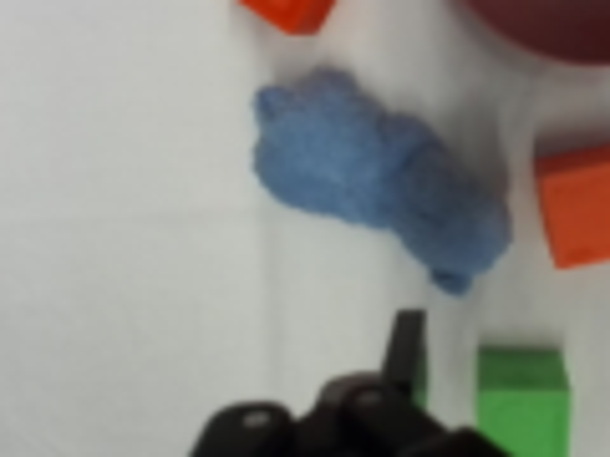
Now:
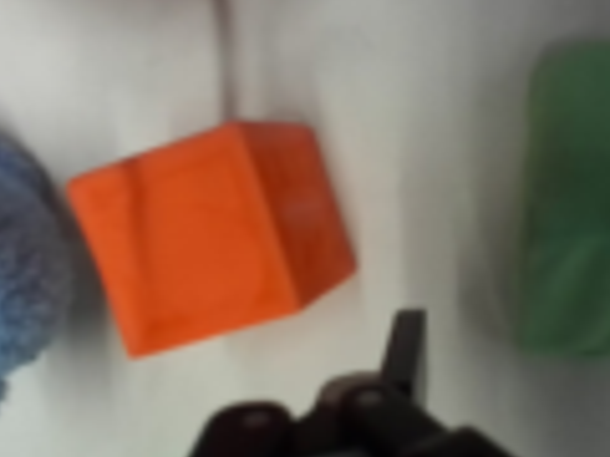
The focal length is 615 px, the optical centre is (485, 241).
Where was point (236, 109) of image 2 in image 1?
[577, 124]
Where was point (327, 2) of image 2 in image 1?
out of view
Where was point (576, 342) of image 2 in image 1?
out of view
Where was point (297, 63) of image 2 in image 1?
out of view
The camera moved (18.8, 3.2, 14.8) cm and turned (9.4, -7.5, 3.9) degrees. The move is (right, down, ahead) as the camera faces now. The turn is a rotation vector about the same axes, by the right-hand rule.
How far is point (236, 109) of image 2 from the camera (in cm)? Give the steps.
Match in image 1: (577, 124)
Lens distortion: small
Corrected for the turn = (577, 124) rotated by (-9.4, 7.5, -3.9) degrees = (654, 216)
Shift in x = 654 - 236 = 418 px
Pixels from centre = 654 - 485 = 169 px
Depth = (focal length × move right - pixels from centre × move ahead) / shift = (615 × 18.8 - 169 × 14.8) / 418 = (11562 - 2501.2) / 418 = 9060.8 / 418 = 21.7 cm
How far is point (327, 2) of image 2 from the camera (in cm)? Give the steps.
Match in image 1: out of view, so can't triangulate
Estimated depth ≈ 20.8 cm
